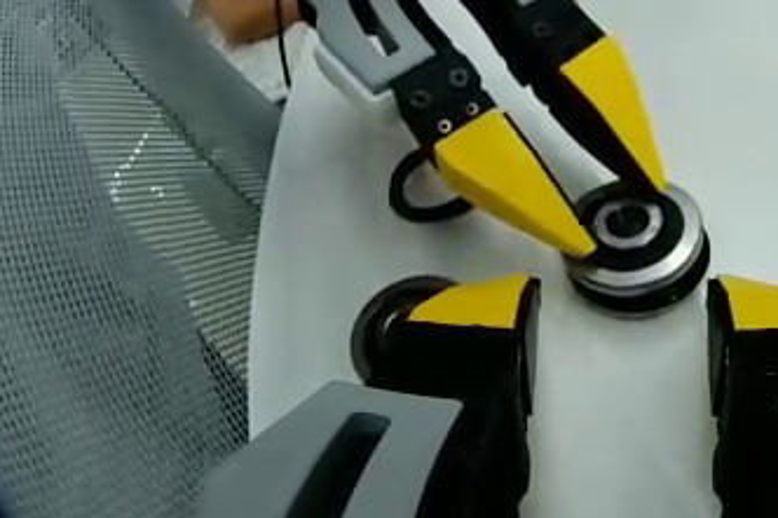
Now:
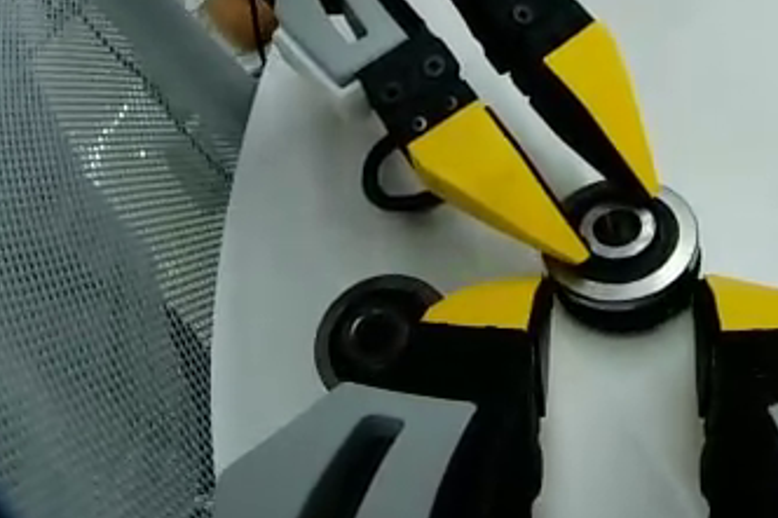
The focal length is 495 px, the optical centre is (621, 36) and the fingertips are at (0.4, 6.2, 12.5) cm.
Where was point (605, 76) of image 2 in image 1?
[617, 83]
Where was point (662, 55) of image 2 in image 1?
[668, 64]
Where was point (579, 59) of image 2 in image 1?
[593, 69]
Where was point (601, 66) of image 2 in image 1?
[612, 75]
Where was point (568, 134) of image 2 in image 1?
[583, 138]
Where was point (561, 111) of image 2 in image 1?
[577, 117]
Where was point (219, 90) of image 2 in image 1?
[241, 120]
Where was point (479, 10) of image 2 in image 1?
[502, 28]
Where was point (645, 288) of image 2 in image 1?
[651, 275]
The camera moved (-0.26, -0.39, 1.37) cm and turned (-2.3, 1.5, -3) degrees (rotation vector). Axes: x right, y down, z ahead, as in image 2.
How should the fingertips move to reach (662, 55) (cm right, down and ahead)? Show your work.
In image 1: (668, 64)
Lens distortion: small
Without the rotation = (668, 64) rotated by (2.3, -1.5, 3) degrees = (654, 46)
Disparity in y = 46 - 55 = -9 px, too small to triangulate
Depth ~ 22.9 cm
Right of the camera = (x - centre x) * depth / focal length = (662 - 621) * 22.9 / 495 = 1.9 cm
Down from the camera = (y - centre y) * depth / focal length = (55 - 36) * 22.9 / 495 = 0.9 cm
Offset = (right, down, depth) - fingertips = (1.9, 0.9, 22.9) - (0.4, 6.2, 12.5) = (1.5, -5.3, 10.4) cm
If I closed now, would that point be between the fingertips? no
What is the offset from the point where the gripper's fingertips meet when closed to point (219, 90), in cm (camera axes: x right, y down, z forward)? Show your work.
In image 1: (241, 120)
Lens distortion: too large to triangulate
Depth ~ 21.9 cm
Right of the camera ~ -23.6 cm
Down from the camera ~ 3.1 cm
Offset = (right, down, depth) - fingertips = (-23.6, 3.1, 21.9) - (0.4, 6.2, 12.5) = (-24.0, -3.1, 9.4) cm
If I closed now, would that point be between the fingertips? no
